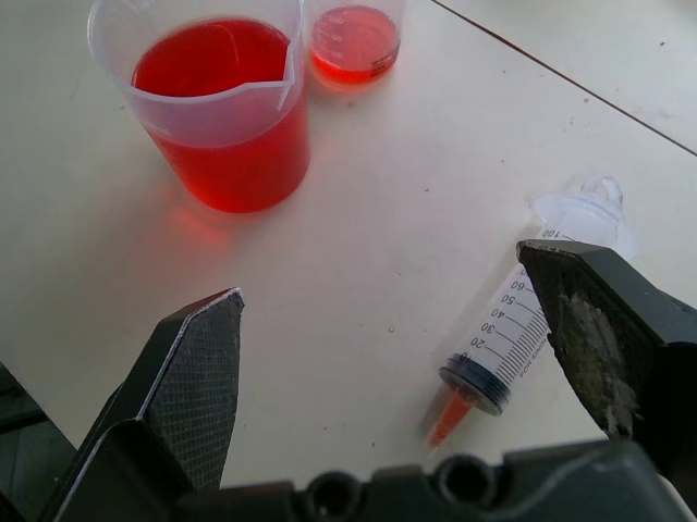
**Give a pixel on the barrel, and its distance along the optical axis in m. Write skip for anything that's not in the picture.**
<509, 335>, 0.221 metres

